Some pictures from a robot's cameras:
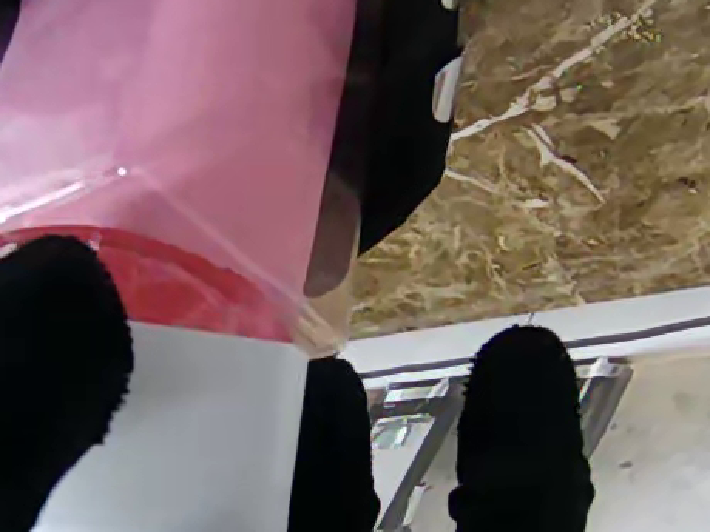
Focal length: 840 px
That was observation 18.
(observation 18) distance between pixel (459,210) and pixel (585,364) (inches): 6.0
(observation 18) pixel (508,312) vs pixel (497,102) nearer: pixel (497,102)
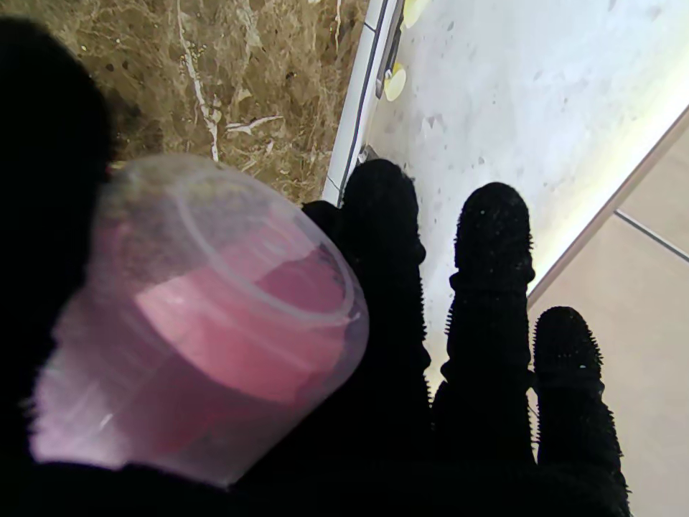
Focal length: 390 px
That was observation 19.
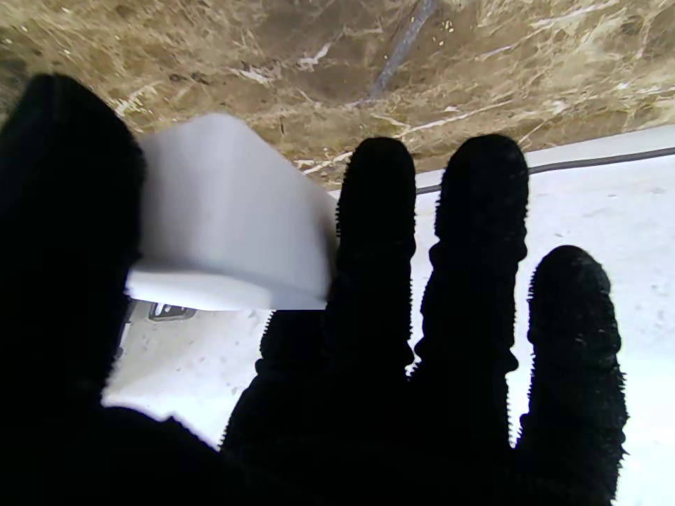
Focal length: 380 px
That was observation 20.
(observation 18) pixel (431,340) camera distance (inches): 28.3
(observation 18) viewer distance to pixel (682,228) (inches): 21.0
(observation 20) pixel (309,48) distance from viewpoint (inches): 10.9
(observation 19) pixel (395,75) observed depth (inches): 18.7
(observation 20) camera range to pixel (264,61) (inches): 11.2
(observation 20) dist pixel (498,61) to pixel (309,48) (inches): 5.5
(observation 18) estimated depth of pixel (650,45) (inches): 16.9
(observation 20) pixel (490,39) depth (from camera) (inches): 10.5
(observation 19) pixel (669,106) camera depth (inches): 10.6
